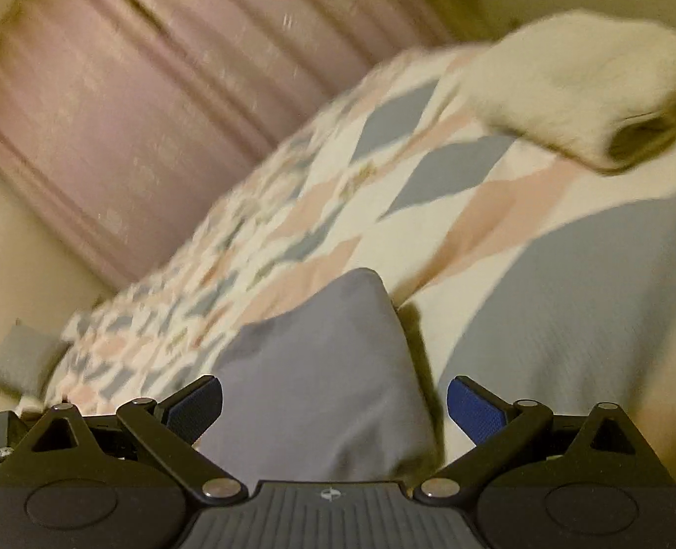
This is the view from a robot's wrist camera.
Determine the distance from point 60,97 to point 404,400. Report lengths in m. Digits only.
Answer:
2.51
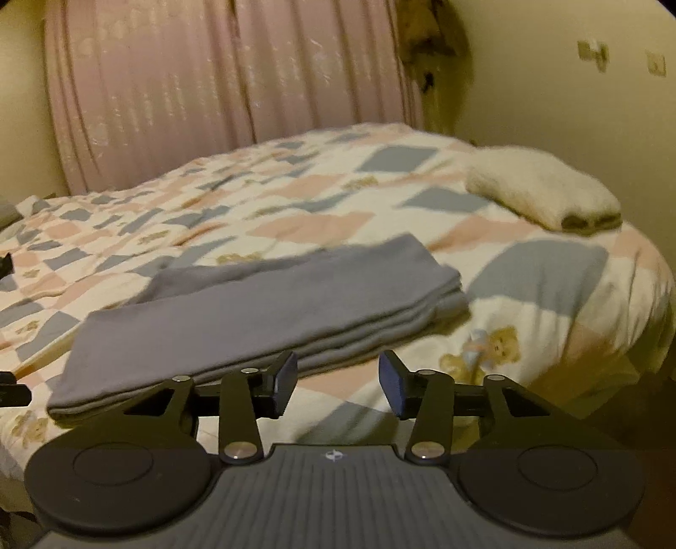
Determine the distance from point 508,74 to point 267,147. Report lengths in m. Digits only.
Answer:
1.45
